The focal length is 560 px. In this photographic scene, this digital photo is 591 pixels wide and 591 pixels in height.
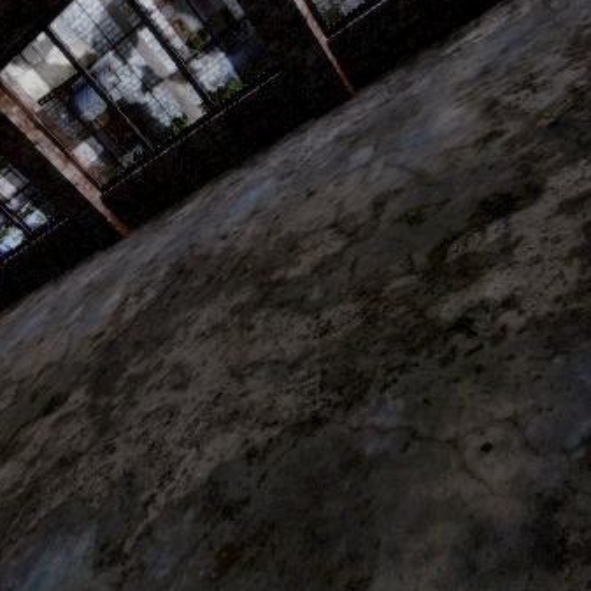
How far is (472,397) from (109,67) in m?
30.6

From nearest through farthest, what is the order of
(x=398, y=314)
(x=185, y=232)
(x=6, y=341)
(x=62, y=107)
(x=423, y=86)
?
(x=398, y=314)
(x=423, y=86)
(x=185, y=232)
(x=6, y=341)
(x=62, y=107)

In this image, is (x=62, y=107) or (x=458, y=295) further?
(x=62, y=107)

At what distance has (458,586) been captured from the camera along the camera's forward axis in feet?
5.72

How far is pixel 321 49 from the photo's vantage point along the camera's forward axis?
7.05 m

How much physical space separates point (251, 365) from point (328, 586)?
1.81m

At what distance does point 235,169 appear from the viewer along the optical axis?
835 centimetres

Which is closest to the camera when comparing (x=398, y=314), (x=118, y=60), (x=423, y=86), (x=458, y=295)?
(x=458, y=295)

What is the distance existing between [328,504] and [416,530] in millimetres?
479

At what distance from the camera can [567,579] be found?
1553 mm

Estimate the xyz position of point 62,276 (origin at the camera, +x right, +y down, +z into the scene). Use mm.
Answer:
(-4123, -313, 10448)

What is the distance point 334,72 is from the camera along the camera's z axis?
718cm

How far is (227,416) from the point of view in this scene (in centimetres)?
342

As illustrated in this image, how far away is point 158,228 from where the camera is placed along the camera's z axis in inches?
335

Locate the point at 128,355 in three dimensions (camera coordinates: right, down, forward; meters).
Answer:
(-1.51, 0.56, 5.28)

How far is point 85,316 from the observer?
732 centimetres

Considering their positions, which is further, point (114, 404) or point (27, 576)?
point (114, 404)

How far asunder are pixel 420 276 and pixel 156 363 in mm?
2470

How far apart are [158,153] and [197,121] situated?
0.88 meters

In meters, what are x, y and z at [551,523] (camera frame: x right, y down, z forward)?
(0.82, 0.73, 1.70)

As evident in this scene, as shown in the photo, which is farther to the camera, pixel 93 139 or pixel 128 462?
pixel 93 139

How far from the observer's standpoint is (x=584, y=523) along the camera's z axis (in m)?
1.64

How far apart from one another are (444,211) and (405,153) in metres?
1.33
